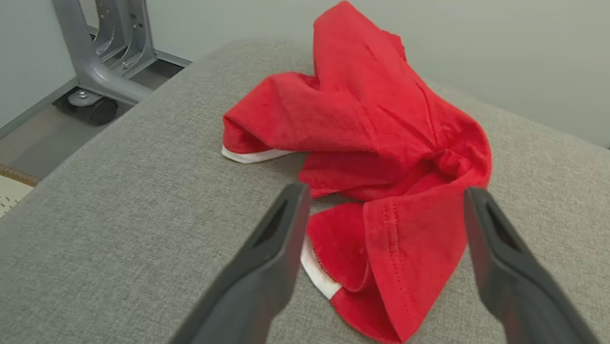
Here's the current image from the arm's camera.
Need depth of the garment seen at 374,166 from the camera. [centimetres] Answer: Roughly 21.7cm.
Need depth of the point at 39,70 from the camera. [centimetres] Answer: Roughly 63.9cm.
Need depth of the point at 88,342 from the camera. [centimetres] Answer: Roughly 19.4cm.
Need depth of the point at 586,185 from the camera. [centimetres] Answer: Roughly 30.7cm.
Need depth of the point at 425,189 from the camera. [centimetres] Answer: Roughly 21.2cm.
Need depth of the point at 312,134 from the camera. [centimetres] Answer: Roughly 22.4cm.
